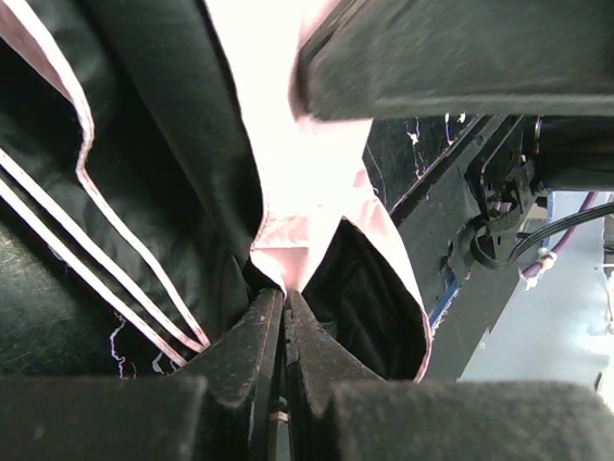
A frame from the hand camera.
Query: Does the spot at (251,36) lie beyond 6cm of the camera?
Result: Yes
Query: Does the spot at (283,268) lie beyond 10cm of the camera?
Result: Yes
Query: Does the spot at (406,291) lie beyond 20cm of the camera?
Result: No
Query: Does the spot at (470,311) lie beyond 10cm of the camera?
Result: Yes
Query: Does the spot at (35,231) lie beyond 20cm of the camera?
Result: No
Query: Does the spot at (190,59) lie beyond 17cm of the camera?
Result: No
